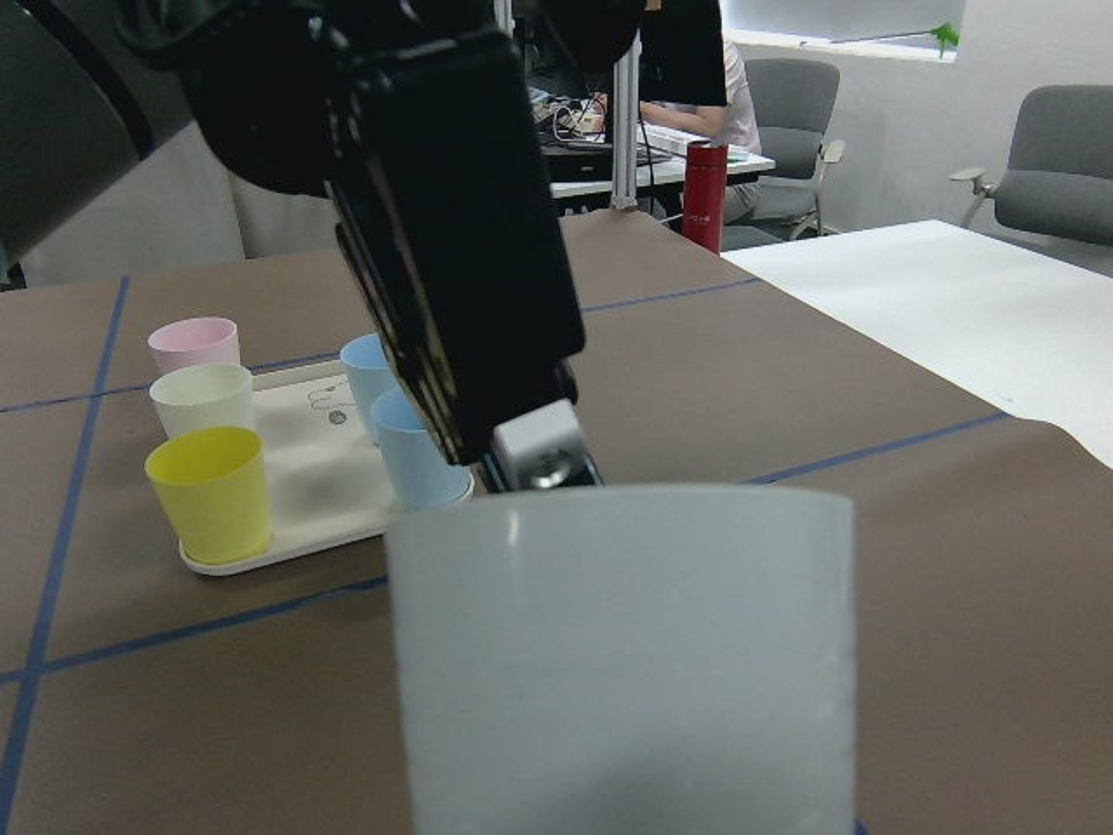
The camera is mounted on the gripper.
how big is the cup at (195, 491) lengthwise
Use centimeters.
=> That's around 10 cm.
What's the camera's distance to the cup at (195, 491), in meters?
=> The cup at (195, 491) sits about 0.53 m away.
